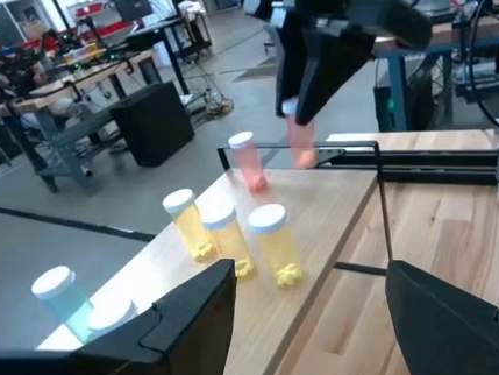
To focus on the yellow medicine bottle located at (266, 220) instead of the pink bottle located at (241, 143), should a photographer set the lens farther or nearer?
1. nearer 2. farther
1. nearer

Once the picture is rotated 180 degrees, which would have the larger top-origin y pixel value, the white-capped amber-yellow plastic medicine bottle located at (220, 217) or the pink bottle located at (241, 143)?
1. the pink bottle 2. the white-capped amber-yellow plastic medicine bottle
1. the pink bottle

